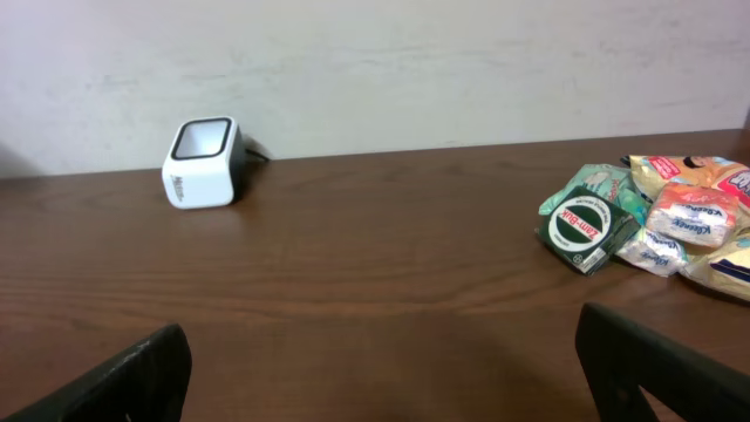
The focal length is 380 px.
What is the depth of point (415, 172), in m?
0.54
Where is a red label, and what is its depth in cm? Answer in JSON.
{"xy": [665, 168], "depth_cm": 36.8}
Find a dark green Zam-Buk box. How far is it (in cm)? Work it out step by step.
Pixel: (587, 229)
Edges: (560, 256), (611, 203)
Size in the image = √((611 − 560)² + (256 − 203)²) = 74 px
Real size ≈ 6.3 cm
Depth = focal length × real size ÷ size in the image = 380 × 6.3 ÷ 74 = 32.4 cm
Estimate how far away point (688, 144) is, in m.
0.56
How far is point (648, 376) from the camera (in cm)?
7.0
